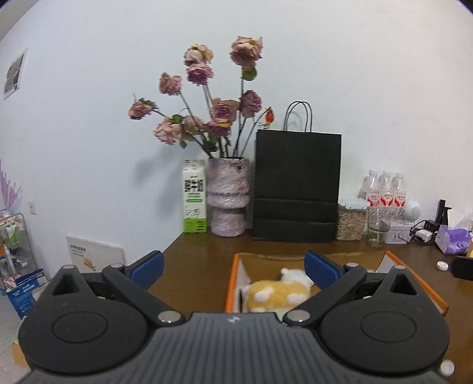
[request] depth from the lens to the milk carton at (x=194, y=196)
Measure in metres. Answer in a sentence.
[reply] The range from the camera to the milk carton at (x=194, y=196) is 0.686 metres.
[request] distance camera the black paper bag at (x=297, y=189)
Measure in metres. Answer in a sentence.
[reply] The camera sees the black paper bag at (x=297, y=189) at a depth of 0.625 metres.
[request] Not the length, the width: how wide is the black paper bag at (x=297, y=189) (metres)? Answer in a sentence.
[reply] The black paper bag at (x=297, y=189) is approximately 0.255 metres in width.
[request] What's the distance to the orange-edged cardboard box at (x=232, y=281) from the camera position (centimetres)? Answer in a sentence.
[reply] The estimated depth of the orange-edged cardboard box at (x=232, y=281) from the camera is 31.6 centimetres.
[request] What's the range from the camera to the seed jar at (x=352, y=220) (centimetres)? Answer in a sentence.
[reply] Measured from the camera, the seed jar at (x=352, y=220) is 61.6 centimetres away.
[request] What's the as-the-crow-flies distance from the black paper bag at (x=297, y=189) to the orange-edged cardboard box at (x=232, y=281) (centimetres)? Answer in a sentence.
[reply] In the real scene, the black paper bag at (x=297, y=189) and the orange-edged cardboard box at (x=232, y=281) are separated by 39.0 centimetres, point to point.
